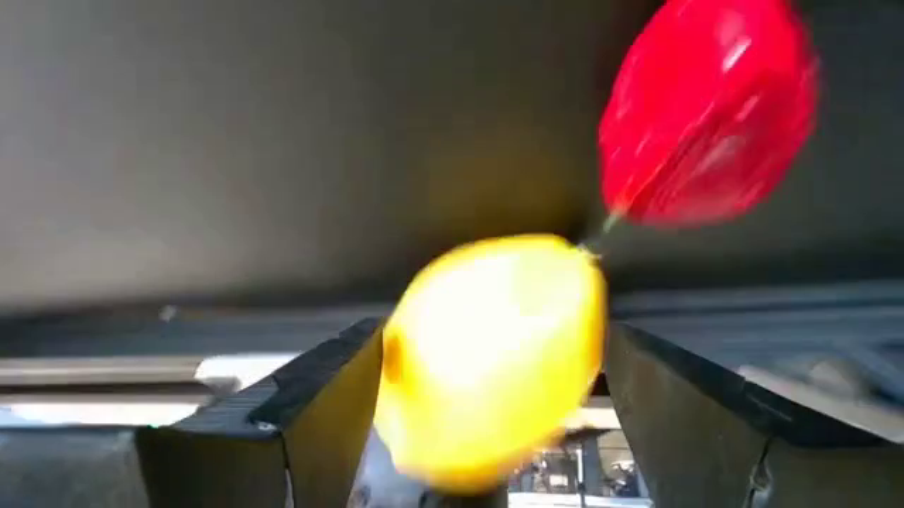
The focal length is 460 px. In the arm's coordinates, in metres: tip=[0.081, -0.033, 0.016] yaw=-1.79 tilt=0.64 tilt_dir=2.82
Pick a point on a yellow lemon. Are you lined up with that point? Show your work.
Yellow lemon: pixel (489, 359)
Going straight down, the gripper lands at: (501, 218)
Error right in the image ≈ -0.002 m
Error up in the image ≈ 0.005 m (measured parallel to the ground, though from here the point appears below the landing spot)
Image right, in the arm's axes = (cos(yaw), sin(yaw)) = (cos(-1.79), sin(-1.79)) = (-0.217, -0.976)
Image up, in the arm's axes = (-sin(yaw), cos(yaw)) = (0.976, -0.217)
Move = error right · image right + error up · image up = -0.002 · (-0.217, -0.976) + 0.005 · (0.976, -0.217) = (0.005, 0.001) m
Goal = tip + move = (0.081, -0.033) + (0.005, 0.001) = (0.086, -0.032) m
Distance to move = √(0.005² + 0.001²) = 0.005 m
Lined up (within 0.02 m)? 0.005 < 0.02, so yes
